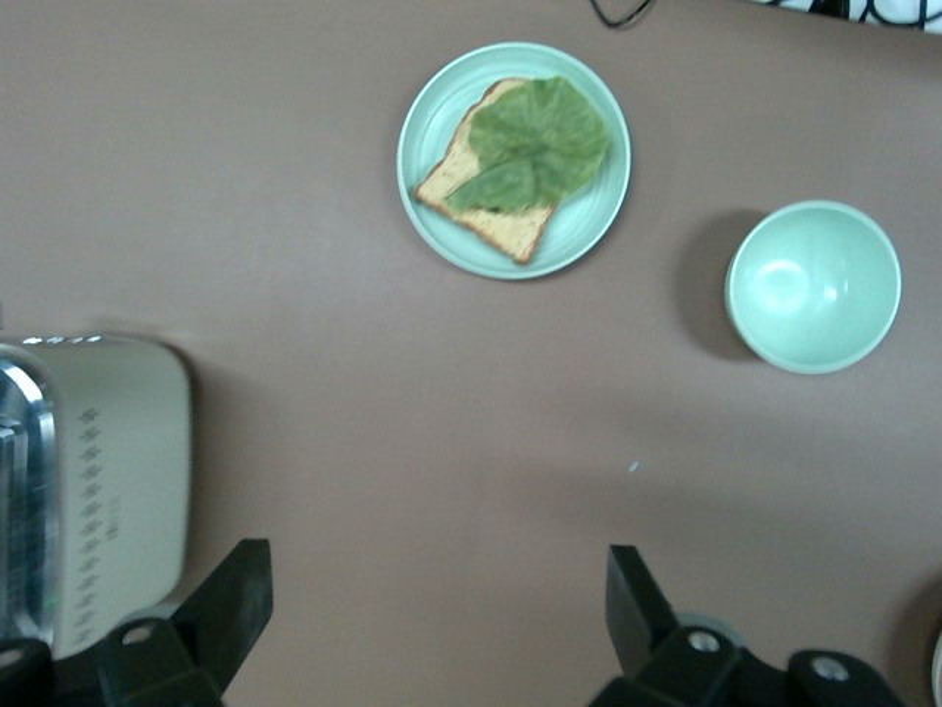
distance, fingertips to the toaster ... 348 millimetres
